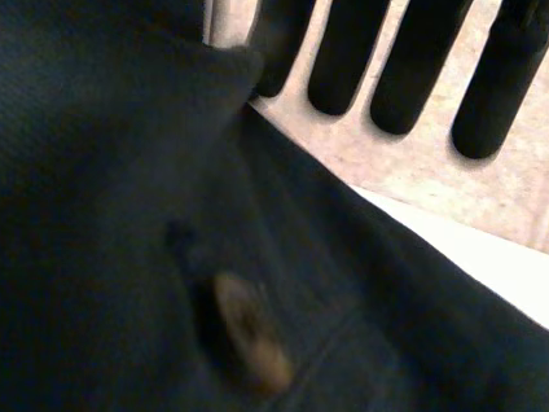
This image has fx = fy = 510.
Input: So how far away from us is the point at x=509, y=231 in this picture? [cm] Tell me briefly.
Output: The depth is 57.3 cm.
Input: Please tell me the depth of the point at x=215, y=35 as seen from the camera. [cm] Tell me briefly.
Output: That's 84.3 cm.
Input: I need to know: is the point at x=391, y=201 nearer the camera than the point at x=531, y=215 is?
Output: Nope.
